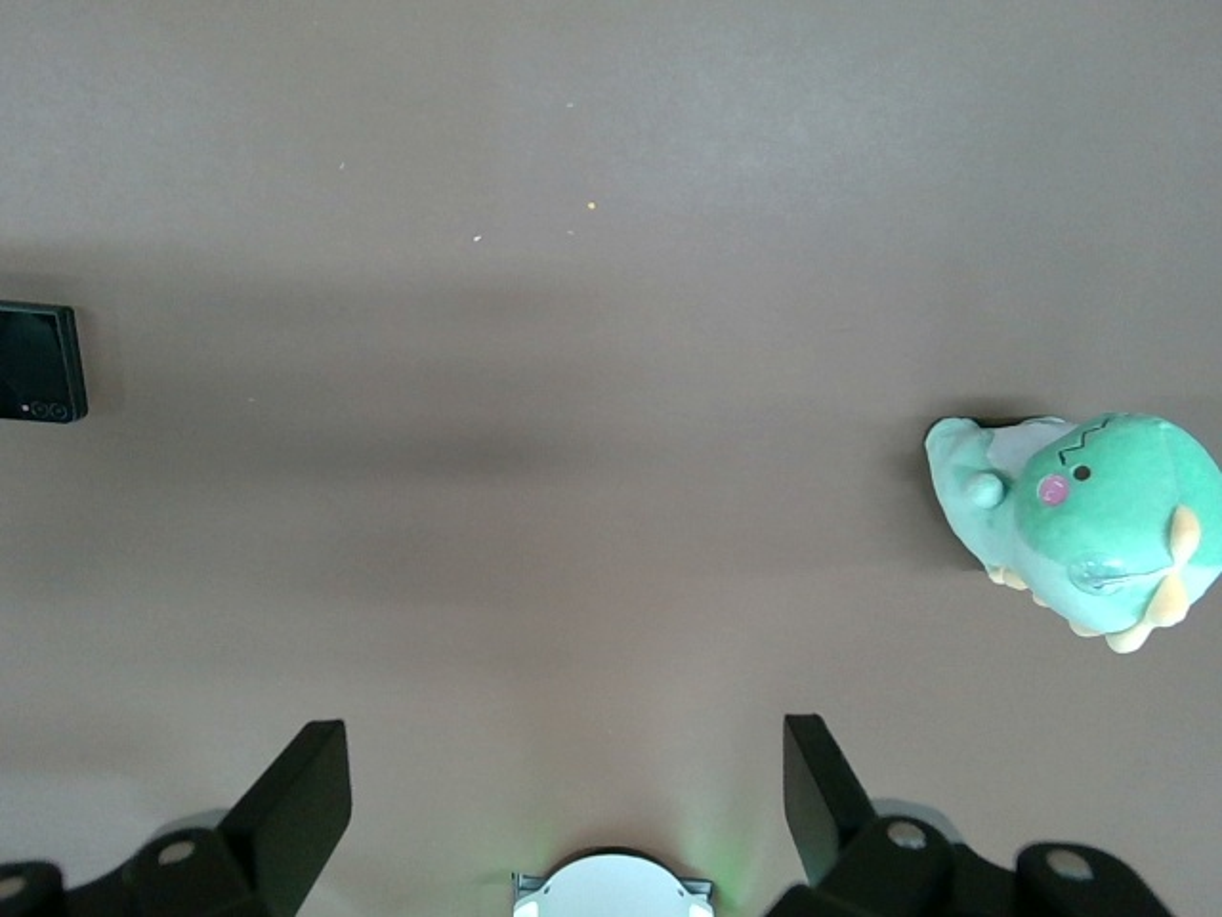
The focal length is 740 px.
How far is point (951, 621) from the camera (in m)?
0.595
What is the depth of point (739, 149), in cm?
47.9
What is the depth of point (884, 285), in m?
0.507
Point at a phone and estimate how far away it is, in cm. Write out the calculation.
Location: (39, 362)
Edges: (43, 304), (43, 421)
Apparent size = 421 − 304 = 117 px
True size ≈ 8.4 cm
Distance from the camera = focal length × true size ÷ apparent size = 740 × 8.4 ÷ 117 = 53.1 cm
